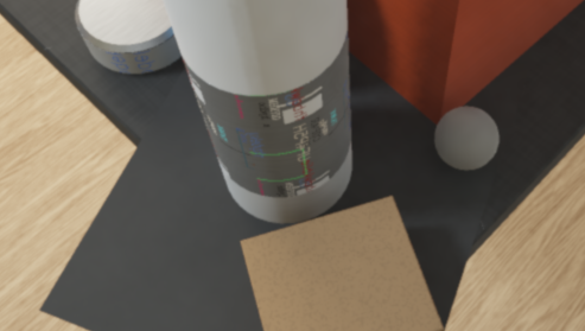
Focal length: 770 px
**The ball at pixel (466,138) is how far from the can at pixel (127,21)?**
257 mm.

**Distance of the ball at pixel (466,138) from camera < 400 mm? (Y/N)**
N.

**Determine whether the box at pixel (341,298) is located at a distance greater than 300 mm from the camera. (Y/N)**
Y.

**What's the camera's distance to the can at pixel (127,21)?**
559 mm.

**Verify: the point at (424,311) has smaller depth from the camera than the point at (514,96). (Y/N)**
Y.

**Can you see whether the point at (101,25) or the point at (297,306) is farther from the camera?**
The point at (101,25).

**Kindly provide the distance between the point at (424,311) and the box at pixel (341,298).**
47 mm.

